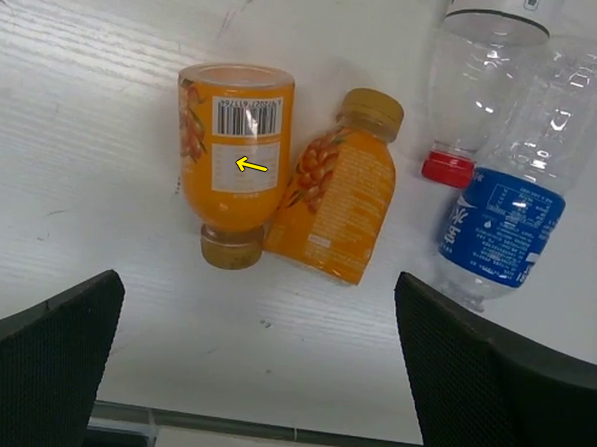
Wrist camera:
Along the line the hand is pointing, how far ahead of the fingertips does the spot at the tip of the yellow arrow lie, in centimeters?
Approx. 10.0 centimeters.

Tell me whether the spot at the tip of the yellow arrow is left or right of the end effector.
Left.

